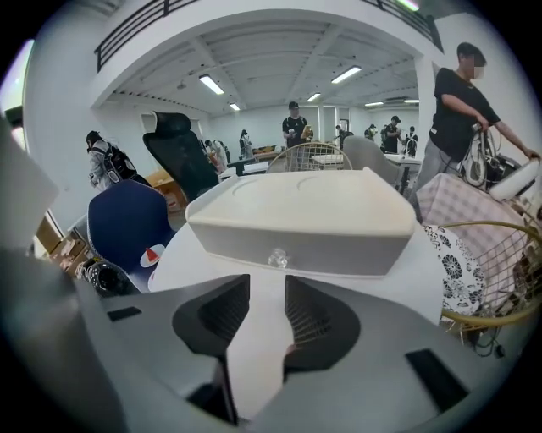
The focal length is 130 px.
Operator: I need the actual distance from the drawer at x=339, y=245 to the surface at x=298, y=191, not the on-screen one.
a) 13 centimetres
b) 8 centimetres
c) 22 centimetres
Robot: b
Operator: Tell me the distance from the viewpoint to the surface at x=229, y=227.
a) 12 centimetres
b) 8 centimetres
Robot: a
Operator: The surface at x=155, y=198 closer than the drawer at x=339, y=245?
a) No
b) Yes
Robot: a
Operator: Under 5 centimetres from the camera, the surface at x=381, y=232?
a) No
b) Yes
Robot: a
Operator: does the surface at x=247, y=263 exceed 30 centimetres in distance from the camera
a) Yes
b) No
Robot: b
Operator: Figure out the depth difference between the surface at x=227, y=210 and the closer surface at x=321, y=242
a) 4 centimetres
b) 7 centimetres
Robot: a
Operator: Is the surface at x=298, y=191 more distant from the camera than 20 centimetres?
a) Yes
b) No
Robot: b
